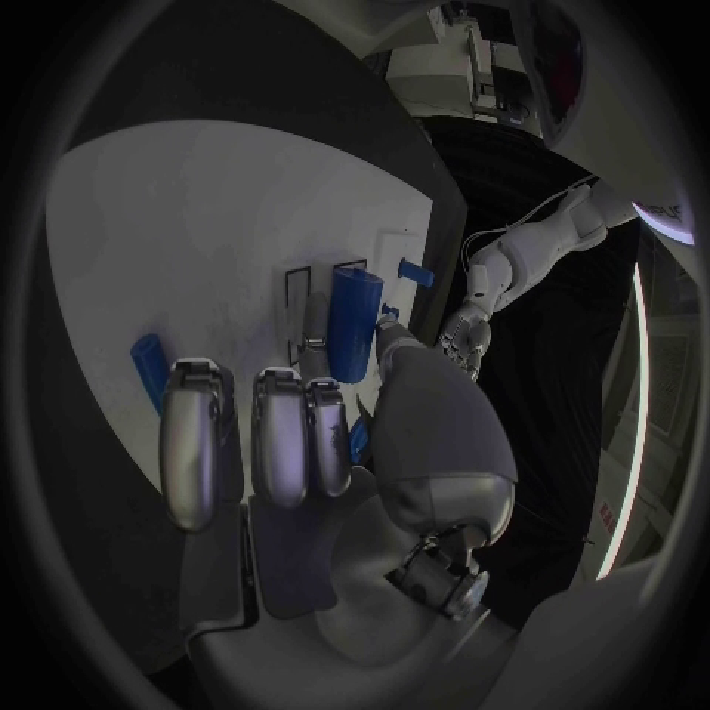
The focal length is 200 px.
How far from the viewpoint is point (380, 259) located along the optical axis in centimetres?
20.1

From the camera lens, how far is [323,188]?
12.2 centimetres

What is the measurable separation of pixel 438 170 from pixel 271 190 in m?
0.31

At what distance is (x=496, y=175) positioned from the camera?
0.82m

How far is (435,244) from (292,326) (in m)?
0.34

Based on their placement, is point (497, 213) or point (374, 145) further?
point (497, 213)

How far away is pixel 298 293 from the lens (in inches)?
4.91

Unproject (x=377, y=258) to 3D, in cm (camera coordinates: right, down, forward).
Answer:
(2.9, -8.1, 19.8)

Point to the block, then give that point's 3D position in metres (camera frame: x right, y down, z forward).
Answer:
[352,321], at (0.002, -0.017, 0.128)

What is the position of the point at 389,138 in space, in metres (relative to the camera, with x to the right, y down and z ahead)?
(0.040, -0.175, 0.153)

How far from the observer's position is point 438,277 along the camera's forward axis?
1.449ft

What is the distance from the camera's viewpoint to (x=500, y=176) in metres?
0.81

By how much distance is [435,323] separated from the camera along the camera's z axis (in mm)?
580

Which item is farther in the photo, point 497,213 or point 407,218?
point 497,213

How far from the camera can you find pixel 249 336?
11.8cm

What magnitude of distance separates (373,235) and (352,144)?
0.07 meters

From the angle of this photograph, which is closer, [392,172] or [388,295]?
[392,172]
